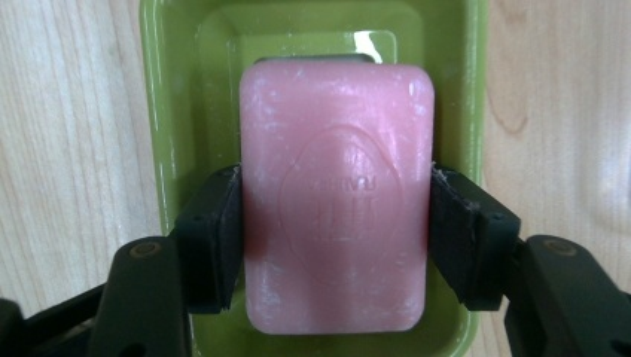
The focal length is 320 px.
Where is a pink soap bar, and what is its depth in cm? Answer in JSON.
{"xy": [335, 115], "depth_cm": 6.8}
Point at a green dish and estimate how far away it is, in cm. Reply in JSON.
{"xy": [207, 36], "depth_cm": 9.7}
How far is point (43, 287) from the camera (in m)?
0.125
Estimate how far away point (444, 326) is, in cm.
9.6
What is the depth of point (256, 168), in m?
0.071
